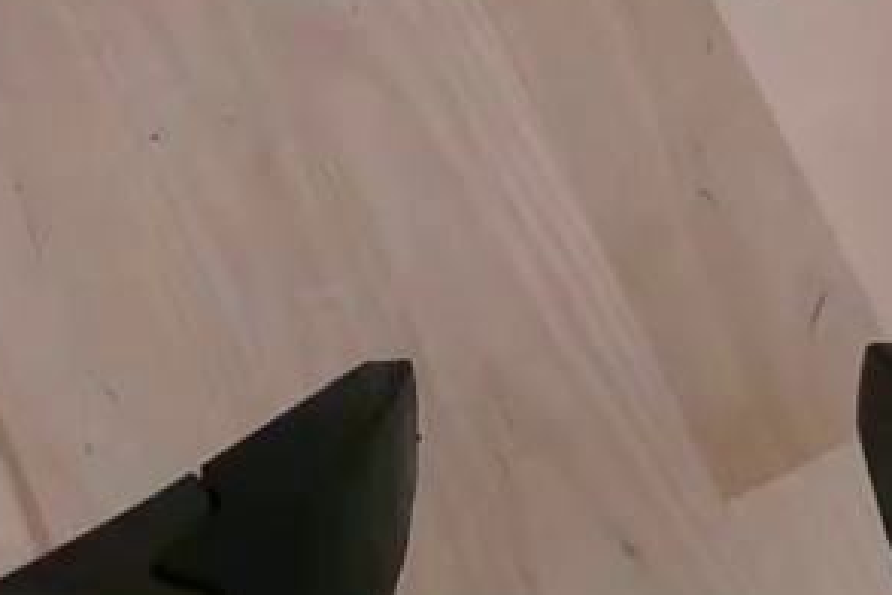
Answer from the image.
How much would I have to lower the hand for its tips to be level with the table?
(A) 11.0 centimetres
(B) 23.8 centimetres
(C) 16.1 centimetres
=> A
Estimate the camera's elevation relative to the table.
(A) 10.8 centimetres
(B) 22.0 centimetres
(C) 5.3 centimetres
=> B
